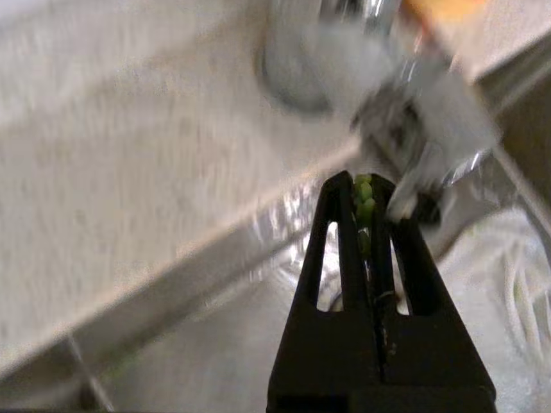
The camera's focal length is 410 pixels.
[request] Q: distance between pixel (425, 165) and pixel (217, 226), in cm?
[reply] 10.4 cm.
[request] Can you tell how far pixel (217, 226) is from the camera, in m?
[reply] 0.202 m.
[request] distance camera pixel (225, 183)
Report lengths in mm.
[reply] 207 mm.
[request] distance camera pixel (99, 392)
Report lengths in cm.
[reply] 39.1 cm.
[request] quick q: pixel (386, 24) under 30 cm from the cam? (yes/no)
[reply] Yes.
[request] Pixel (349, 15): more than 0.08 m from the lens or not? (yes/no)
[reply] Yes.
